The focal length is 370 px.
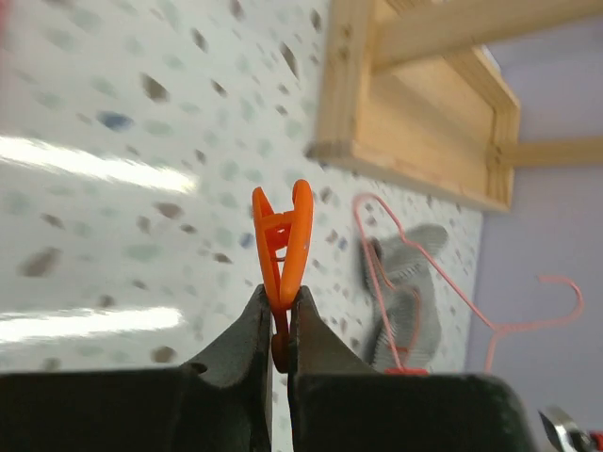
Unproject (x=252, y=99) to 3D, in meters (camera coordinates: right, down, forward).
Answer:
(-0.050, -0.117, 0.331)

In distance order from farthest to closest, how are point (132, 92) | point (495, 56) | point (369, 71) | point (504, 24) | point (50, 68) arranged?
1. point (495, 56)
2. point (369, 71)
3. point (504, 24)
4. point (132, 92)
5. point (50, 68)

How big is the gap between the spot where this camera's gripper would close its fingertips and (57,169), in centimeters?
17.9

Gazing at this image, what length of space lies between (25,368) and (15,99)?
0.16 meters

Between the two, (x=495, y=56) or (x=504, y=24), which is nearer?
(x=504, y=24)

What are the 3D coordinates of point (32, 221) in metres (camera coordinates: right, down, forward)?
(-0.167, -0.004, 0.220)

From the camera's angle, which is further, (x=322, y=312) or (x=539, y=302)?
(x=539, y=302)

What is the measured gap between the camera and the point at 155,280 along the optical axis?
27.9 cm

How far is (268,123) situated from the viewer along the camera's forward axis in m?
0.35

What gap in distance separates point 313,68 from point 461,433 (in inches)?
15.78

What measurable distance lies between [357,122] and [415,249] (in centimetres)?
24.6

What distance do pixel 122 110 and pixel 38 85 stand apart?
0.05 metres

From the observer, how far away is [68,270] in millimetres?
236

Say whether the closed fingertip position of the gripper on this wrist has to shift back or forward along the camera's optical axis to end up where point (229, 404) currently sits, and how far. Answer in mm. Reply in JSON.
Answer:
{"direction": "back", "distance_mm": 102}

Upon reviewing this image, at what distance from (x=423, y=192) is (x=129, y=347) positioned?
46.5cm

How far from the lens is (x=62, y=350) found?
237 millimetres

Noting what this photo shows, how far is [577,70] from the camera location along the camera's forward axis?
0.73m

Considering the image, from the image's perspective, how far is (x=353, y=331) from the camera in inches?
18.79

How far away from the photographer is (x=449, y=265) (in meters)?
0.69

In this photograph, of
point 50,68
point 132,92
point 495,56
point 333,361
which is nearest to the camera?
point 333,361

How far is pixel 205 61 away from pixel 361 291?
32.6cm

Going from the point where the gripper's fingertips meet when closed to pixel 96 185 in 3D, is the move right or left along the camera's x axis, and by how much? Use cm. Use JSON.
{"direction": "left", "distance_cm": 13.3}

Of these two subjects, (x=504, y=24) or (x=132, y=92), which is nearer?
(x=132, y=92)

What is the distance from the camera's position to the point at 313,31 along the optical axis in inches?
14.99

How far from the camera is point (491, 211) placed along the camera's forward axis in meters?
0.80

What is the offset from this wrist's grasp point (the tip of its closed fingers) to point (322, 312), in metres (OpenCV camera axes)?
(0.026, 0.072, 0.280)

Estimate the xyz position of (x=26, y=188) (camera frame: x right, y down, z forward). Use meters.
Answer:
(-0.168, -0.024, 0.217)
